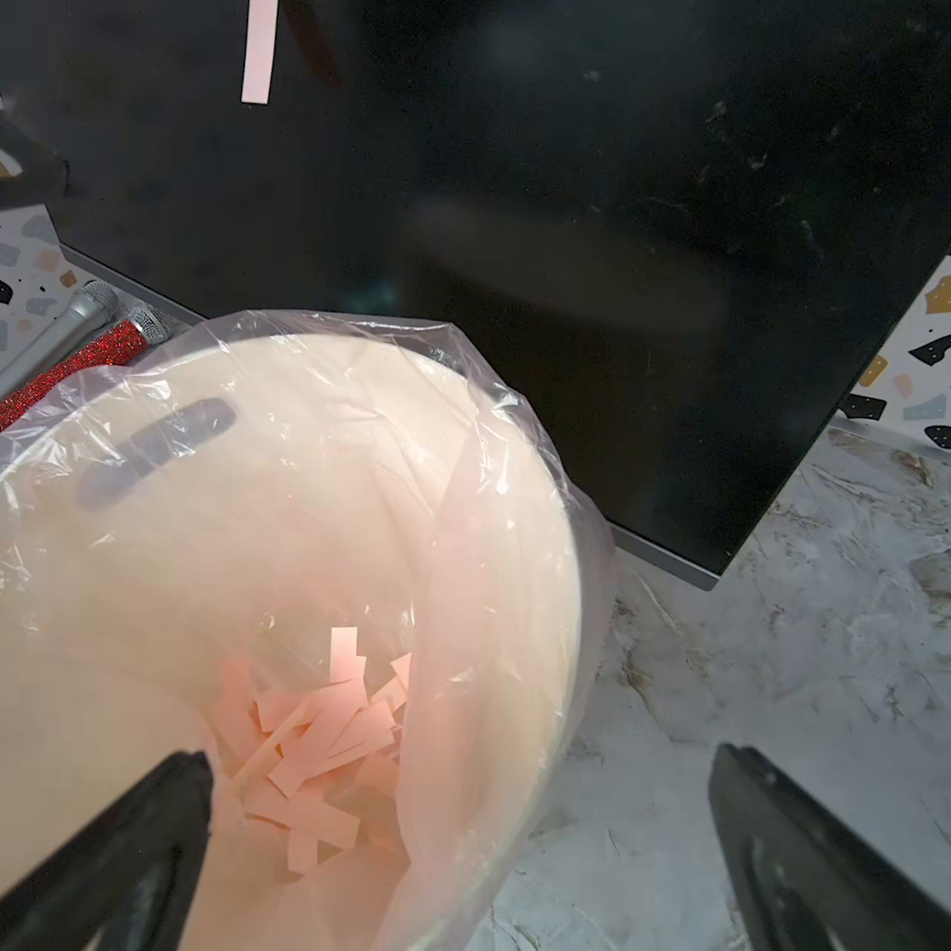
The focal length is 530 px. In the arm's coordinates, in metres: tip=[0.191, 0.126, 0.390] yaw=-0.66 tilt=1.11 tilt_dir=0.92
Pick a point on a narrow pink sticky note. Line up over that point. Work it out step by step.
Narrow pink sticky note: at (305, 814)
Where the gripper would land: (471, 831)
Error right in the image ~ -0.105 m
Error up in the image ~ 0.024 m
Image right, in the arm's axes = (cos(yaw), sin(yaw)) = (cos(-0.66), sin(-0.66)) = (0.790, -0.613)
Image up, in the arm's axes = (-sin(yaw), cos(yaw)) = (0.613, 0.790)
Move = error right * image right + error up * image up = -0.105 * (0.790, -0.613) + 0.024 * (0.613, 0.790) = (-0.068, 0.083) m
Goal = tip + move = (0.191, 0.126) + (-0.068, 0.083) = (0.123, 0.209) m
Distance to move = sqrt((-0.068)**2 + 0.083**2) = 0.107 m
Lined up before moving (within 0.02 m)? 0.107 >= 0.02, so no
